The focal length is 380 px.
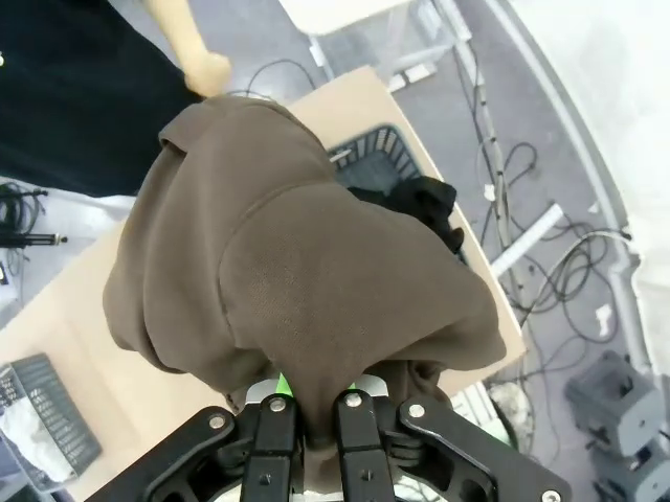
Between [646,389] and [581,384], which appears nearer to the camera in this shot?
[646,389]

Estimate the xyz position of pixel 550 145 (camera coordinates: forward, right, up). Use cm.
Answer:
(145.2, 95.6, 50.3)

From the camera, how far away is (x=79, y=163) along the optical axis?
0.532m

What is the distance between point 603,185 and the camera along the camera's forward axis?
1403 millimetres

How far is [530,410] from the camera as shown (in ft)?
4.992

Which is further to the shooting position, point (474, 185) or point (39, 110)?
point (474, 185)

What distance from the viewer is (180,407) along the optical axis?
680mm

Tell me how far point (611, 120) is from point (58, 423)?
2021 millimetres

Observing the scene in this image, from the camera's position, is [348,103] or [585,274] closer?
[348,103]

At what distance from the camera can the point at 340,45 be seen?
1.408 m

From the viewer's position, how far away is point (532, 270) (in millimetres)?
1494

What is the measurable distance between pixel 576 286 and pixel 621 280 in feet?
0.878

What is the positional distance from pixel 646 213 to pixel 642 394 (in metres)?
0.745

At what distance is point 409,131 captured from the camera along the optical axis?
24.42 inches

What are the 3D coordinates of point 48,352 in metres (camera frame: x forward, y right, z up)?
(0.695, -0.667, -0.219)

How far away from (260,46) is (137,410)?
149.6 centimetres

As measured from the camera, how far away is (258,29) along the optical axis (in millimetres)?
1483

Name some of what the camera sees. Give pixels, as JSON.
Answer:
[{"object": "basket", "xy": [379, 150]}, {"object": "brown fleece", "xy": [294, 283]}]
